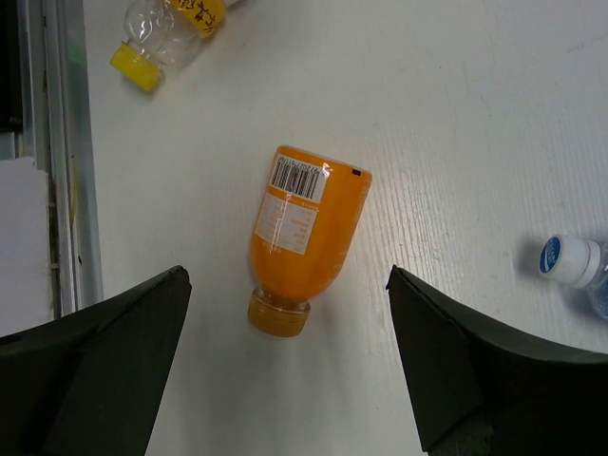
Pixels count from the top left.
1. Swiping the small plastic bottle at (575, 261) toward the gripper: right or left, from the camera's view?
left
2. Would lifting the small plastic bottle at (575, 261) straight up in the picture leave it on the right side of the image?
yes
